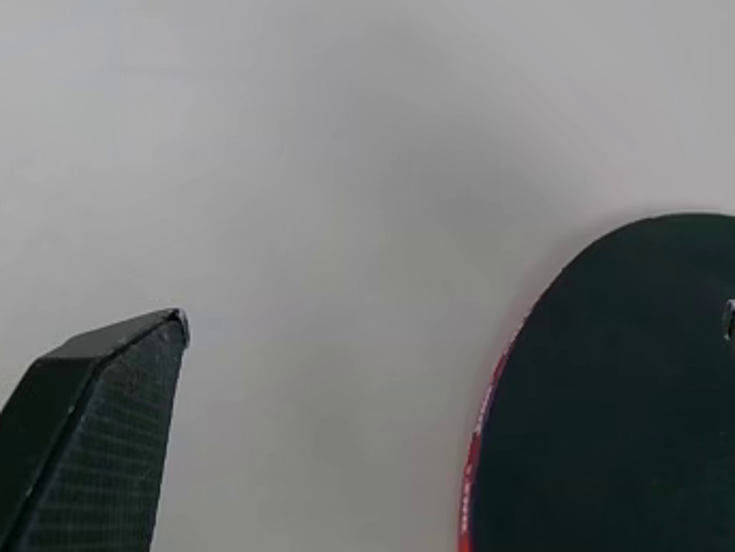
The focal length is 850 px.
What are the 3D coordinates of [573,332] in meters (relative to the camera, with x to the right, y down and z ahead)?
(0.057, 0.016, 0.234)

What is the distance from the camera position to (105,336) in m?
0.089

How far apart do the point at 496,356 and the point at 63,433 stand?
0.572 ft

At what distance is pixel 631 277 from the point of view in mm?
248

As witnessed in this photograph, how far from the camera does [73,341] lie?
0.088 metres

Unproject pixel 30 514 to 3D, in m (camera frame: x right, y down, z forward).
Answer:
(-0.025, 0.018, 0.064)

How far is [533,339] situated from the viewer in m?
0.230

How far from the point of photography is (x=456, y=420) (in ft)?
0.725

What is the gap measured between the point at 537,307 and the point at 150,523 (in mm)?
160

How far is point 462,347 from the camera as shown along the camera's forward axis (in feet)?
0.759

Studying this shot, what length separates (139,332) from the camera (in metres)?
0.090

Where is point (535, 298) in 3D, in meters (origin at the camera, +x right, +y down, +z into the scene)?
(0.049, 0.006, 0.245)

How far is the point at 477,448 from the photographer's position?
21.3 centimetres

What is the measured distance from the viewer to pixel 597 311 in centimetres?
23.9
